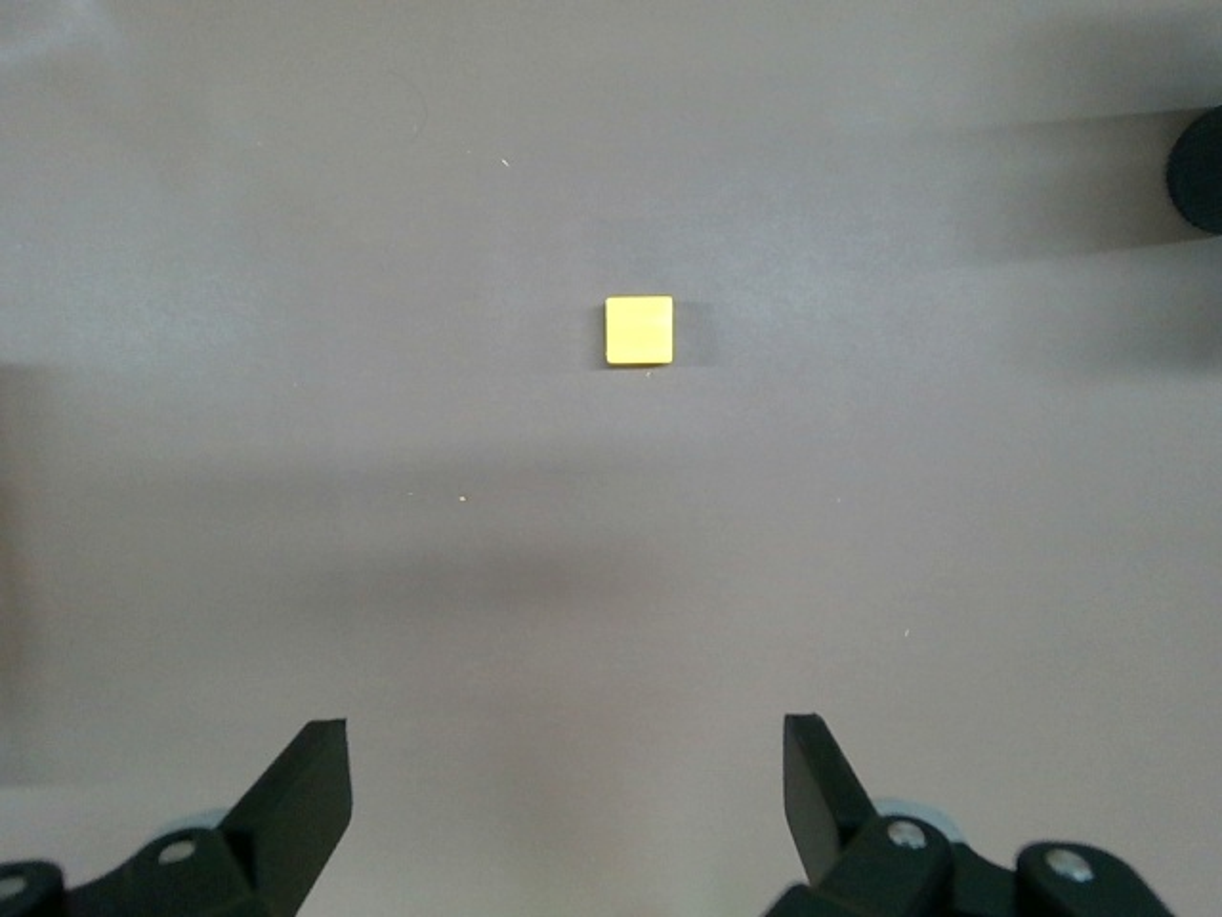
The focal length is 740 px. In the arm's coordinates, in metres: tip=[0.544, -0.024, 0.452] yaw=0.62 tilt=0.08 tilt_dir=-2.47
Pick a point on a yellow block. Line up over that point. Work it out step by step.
Yellow block: at (638, 319)
Spot straight below the gripper: (638, 467)
Offset right in the image: about 0.003 m
Offset up in the image: about 0.116 m
Image right, in the arm's axes = (cos(yaw), sin(yaw)) = (cos(0.62), sin(0.62)) = (0.814, 0.581)
Image up, in the arm's axes = (-sin(yaw), cos(yaw)) = (-0.581, 0.814)
Move = offset right * image right + offset up * image up = 0.003 * (0.814, 0.581) + 0.116 * (-0.581, 0.814) = (-0.065, 0.096) m
New position = tip + move = (0.544, -0.024) + (-0.065, 0.096) = (0.479, 0.072) m
Length of the move = sqrt((-0.065)^2 + 0.096^2) = 0.116 m
Already lined up (within 0.02 m)? 0.116 >= 0.02, so no
